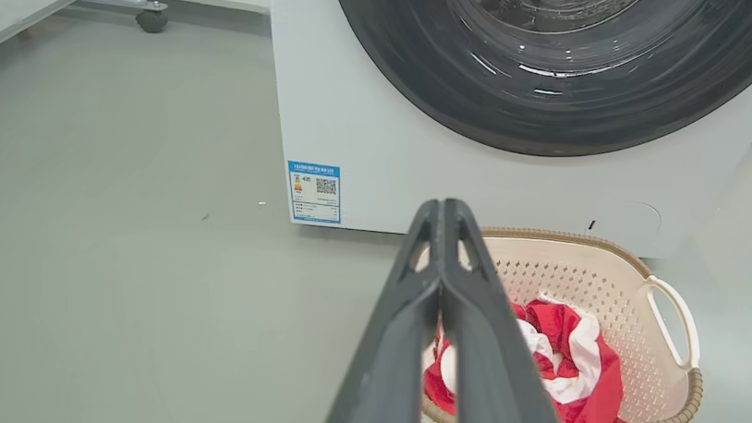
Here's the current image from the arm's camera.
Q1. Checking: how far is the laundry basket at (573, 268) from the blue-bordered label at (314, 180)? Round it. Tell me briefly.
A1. About 0.36 metres, straight-line.

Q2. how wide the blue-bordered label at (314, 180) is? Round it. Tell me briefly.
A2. 0.07 metres, roughly.

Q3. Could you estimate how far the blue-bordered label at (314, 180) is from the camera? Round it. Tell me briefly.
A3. Looks like 0.62 metres.

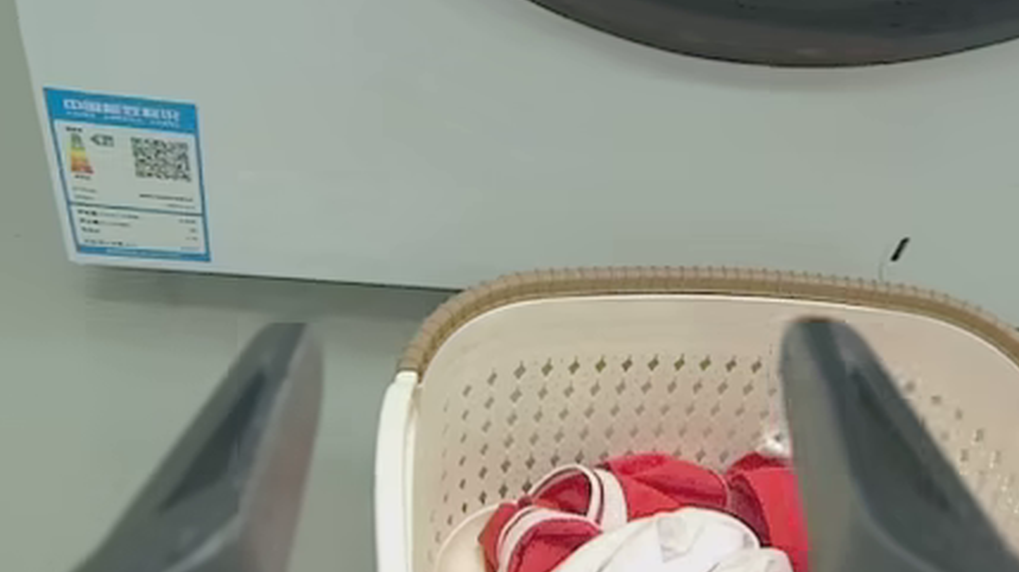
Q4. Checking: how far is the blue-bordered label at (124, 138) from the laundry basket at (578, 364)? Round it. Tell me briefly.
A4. About 0.25 metres, straight-line.

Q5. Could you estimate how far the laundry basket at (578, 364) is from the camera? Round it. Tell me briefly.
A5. Looks like 0.52 metres.

